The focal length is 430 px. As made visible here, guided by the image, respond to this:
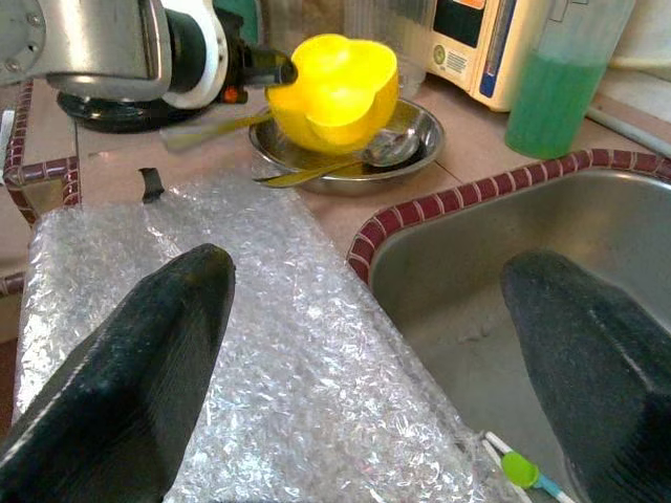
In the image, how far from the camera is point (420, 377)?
194mm

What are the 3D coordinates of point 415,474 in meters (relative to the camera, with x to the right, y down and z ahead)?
(0.032, 0.087, 0.161)

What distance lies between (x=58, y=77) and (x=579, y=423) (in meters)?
0.245

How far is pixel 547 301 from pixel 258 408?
0.462ft

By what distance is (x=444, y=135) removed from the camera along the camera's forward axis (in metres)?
0.350

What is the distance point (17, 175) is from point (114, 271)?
0.194 metres

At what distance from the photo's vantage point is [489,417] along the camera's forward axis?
0.365 metres

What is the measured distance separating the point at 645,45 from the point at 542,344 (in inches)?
19.59

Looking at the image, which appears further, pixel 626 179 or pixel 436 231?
pixel 626 179

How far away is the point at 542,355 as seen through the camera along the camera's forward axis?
8.3 cm

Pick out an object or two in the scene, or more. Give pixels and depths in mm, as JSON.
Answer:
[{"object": "metal plate", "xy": [432, 140], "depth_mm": 354}]

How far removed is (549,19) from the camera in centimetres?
31.8

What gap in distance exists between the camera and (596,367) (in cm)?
6.7

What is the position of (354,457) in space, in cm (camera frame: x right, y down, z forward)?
(0.9, 8.4, 16.6)

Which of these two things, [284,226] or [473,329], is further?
[473,329]

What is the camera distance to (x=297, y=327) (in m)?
0.217

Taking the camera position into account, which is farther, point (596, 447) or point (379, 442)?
point (379, 442)

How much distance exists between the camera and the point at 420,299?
0.384 meters
